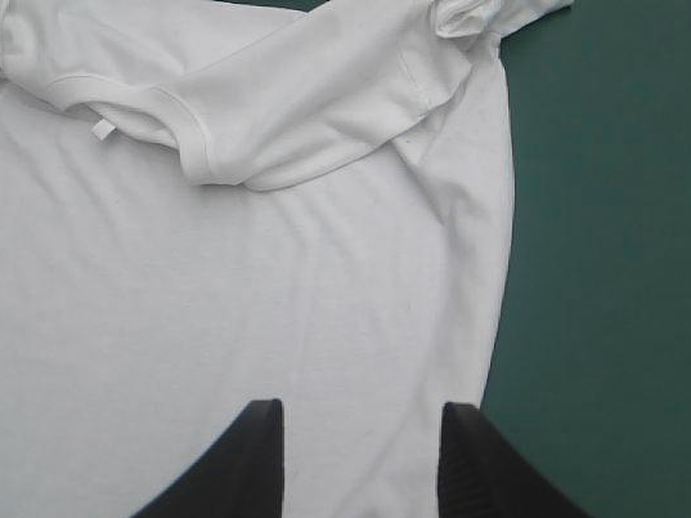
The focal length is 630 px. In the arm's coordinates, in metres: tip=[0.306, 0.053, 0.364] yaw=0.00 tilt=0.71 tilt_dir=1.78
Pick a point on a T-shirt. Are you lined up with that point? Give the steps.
T-shirt: at (216, 206)
Where the gripper would land if it went straight down: (430, 481)
Offset right in the picture ≈ -0.149 m
Offset up in the picture ≈ 0.186 m
Picture right, in the arm's axes = (cos(yaw), sin(yaw)) = (cos(0.00), sin(0.00)) = (1.000, 0.000)
Picture up, in the arm's axes = (-sin(yaw), cos(yaw)) = (0.000, 1.000)
Move = offset right × picture right + offset up × picture up = -0.149 × (1.000, 0.000) + 0.186 × (0.000, 1.000) = (-0.149, 0.186) m
Target = tip + move = (0.306, 0.053) + (-0.149, 0.186) = (0.157, 0.239) m
Length of the move = √((-0.149)² + 0.186²) = 0.238 m
Lined up (within 0.02 m)? 0.238 ≥ 0.02, so no
